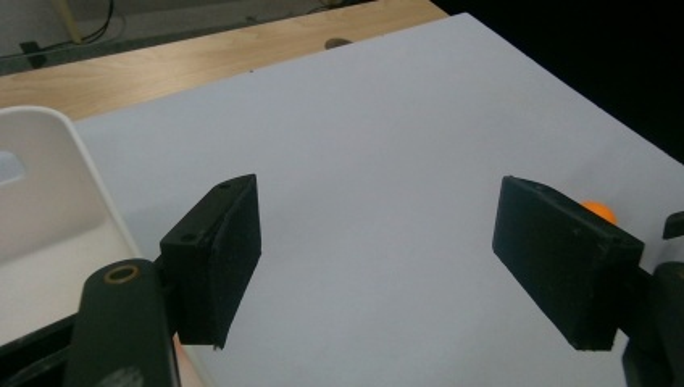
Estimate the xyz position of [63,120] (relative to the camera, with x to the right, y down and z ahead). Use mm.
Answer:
(-137, -36, 171)

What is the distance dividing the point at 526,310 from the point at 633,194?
23.3cm

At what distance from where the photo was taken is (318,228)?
0.280 metres

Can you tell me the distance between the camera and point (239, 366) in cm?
21.4

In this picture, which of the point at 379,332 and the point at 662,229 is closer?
the point at 379,332

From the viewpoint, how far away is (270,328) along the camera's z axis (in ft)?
0.754

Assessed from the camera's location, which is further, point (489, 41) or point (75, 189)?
point (489, 41)

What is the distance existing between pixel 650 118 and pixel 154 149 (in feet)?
2.353

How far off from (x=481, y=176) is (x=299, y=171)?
18.6 centimetres

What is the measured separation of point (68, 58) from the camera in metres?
1.261

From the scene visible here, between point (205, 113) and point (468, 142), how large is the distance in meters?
0.271

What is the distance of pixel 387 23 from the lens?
0.533 m

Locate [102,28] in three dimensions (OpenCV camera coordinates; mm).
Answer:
(-925, -639, 1339)

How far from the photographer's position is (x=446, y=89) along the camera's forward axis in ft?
1.405

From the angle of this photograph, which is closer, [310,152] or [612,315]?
[612,315]

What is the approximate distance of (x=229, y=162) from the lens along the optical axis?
29.9cm

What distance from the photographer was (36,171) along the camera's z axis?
194 millimetres

